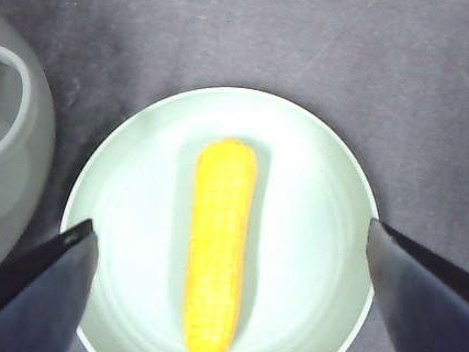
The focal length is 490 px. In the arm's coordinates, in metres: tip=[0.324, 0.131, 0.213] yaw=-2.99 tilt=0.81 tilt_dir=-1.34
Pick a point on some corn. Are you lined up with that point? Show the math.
Corn: pixel (225, 176)
Where the gripper would land if lowered straight down: (252, 311)
Error right in the picture: about -0.016 m
Error up in the picture: about 0.075 m
Picture right, in the arm's axes = (cos(yaw), sin(yaw)) = (cos(-2.99), sin(-2.99)) = (-0.989, -0.151)
Picture up, in the arm's axes = (-sin(yaw), cos(yaw)) = (0.151, -0.989)
Move = error right * picture right + error up * picture up = -0.016 * (-0.989, -0.151) + 0.075 * (0.151, -0.989) = (0.027, -0.072) m
New position = tip + move = (0.324, 0.131) + (0.027, -0.072) = (0.351, 0.059) m
Distance to move = sqrt(0.027^2 + (-0.072)^2) = 0.077 m
Lined up (within 0.02 m)? 0.077 >= 0.02, so no
